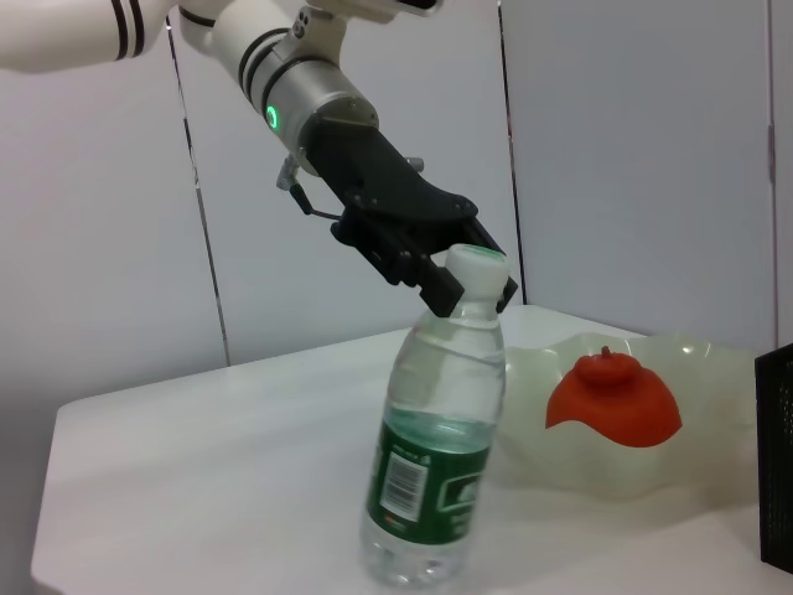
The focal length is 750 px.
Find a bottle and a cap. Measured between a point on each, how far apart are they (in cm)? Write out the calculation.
Bottle: at (441, 459), depth ≈ 37.4 cm
Cap: at (477, 263), depth ≈ 37.7 cm
Difference across the image ≈ 9.9 cm
Depth difference = 37.7 − 37.4 = 0.3 cm
Total distance = √(difference across the image² + depth difference²) = √(9.9² + 0.3²) = 9.9 cm
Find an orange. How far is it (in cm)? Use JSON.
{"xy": [613, 401], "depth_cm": 50.3}
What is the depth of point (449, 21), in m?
0.934
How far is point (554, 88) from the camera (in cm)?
88.5
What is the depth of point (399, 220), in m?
0.401
